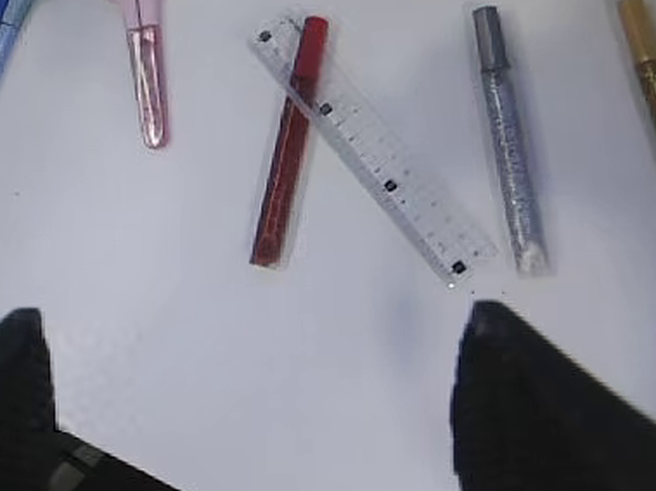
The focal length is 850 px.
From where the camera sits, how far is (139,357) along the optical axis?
44.5 cm

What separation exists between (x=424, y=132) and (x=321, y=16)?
8.4cm

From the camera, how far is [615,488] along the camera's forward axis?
3.12 inches

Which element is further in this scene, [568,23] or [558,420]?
[568,23]

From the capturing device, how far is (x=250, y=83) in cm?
44.3

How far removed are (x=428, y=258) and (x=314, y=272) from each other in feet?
0.187

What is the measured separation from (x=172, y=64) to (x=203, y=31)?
2.5 cm

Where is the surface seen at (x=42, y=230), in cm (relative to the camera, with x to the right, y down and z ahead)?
(-15.8, -0.8, 46.3)

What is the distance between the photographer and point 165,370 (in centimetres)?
44.1

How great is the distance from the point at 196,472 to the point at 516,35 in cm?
26.7

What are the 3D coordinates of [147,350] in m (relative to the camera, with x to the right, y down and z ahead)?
(-0.094, 0.054, 0.444)

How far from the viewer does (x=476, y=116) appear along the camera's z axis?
41.7cm

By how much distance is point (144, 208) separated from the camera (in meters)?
0.450

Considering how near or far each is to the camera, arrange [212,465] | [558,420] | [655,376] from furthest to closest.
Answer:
[212,465], [655,376], [558,420]

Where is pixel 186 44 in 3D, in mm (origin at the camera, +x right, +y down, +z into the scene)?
(-77, -110, 453)

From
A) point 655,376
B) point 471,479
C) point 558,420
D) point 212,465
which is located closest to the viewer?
point 558,420

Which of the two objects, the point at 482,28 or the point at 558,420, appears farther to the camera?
the point at 482,28

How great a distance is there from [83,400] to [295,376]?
0.115 m

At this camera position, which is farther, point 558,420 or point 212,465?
point 212,465

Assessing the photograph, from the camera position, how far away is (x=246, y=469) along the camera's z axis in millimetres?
429

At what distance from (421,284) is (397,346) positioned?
0.032 meters

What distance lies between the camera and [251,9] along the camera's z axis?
447 millimetres

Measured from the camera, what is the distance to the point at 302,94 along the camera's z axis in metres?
0.426
